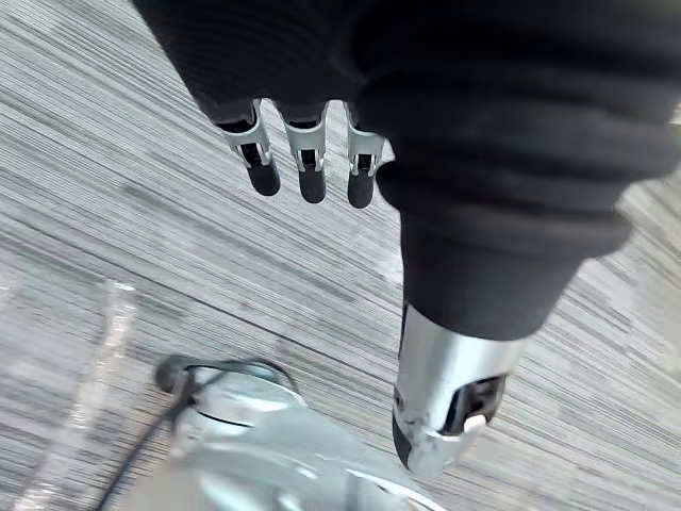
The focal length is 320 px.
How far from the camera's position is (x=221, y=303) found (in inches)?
20.19

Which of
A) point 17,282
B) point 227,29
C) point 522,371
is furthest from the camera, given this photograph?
point 522,371

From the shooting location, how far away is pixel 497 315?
0.06 metres

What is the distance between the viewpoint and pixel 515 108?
4.4 centimetres

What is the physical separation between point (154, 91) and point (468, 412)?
0.63 meters

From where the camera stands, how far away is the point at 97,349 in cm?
45.4

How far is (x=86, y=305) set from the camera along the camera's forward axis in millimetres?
456

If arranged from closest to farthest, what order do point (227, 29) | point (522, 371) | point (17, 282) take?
point (227, 29) → point (17, 282) → point (522, 371)

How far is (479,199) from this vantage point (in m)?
0.05

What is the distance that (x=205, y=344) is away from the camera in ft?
1.64

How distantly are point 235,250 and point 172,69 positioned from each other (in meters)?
0.31

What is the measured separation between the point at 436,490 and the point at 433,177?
0.70 metres

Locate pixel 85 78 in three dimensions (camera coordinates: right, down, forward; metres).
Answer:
(-0.398, -0.284, 0.485)

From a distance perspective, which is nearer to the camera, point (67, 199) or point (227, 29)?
point (227, 29)

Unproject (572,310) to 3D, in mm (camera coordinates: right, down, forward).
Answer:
(531, 106, 755)

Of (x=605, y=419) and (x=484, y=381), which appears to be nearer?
(x=484, y=381)

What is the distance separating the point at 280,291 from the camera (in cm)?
54.3

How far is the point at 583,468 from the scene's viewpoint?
0.71 m

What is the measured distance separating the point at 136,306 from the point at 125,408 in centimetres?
14.4

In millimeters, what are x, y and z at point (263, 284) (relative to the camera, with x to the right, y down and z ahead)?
(-141, 32, 535)

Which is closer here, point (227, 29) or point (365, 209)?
point (227, 29)

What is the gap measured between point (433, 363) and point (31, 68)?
0.70m

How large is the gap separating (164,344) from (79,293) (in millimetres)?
134
